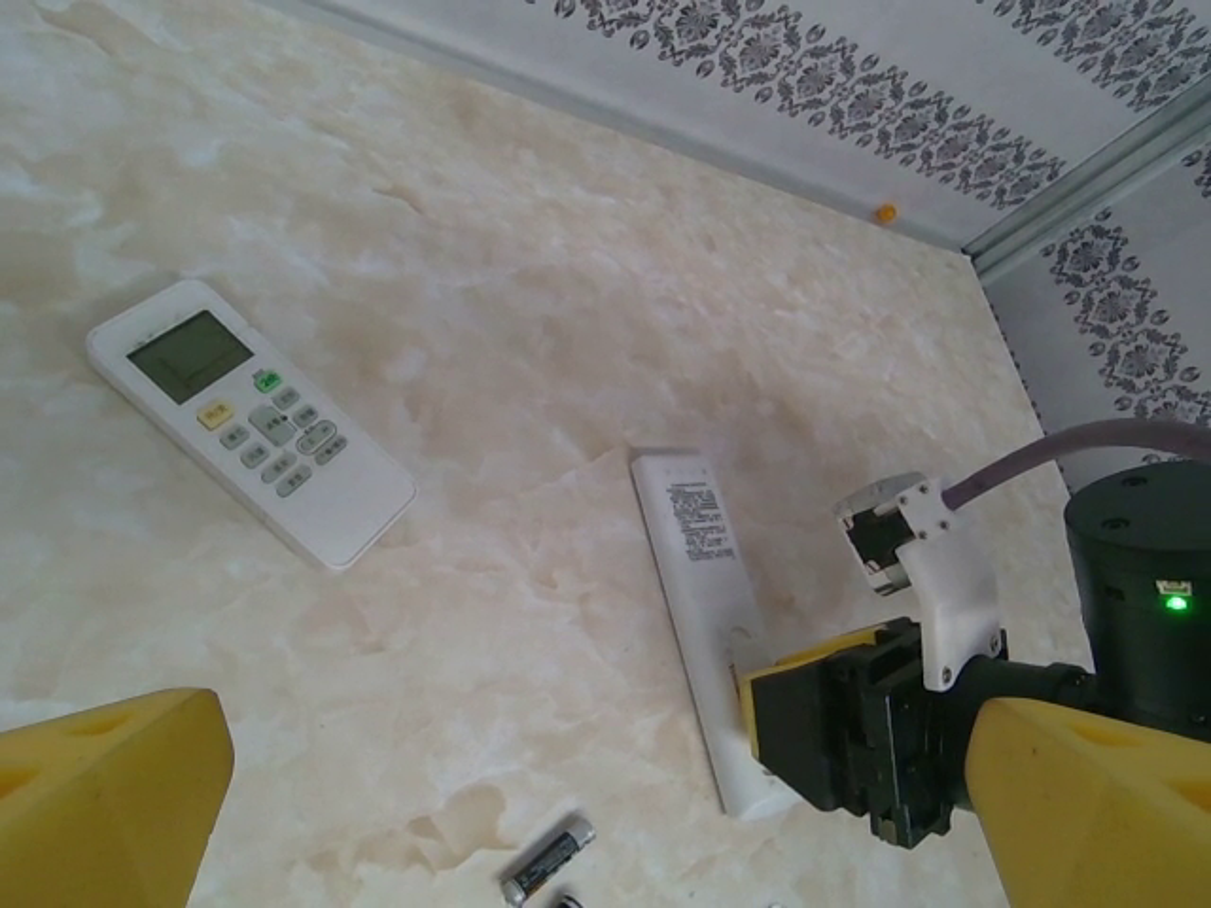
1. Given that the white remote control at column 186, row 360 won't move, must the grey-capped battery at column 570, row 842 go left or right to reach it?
Left
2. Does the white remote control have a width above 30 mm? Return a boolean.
True
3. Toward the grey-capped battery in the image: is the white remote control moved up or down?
Down
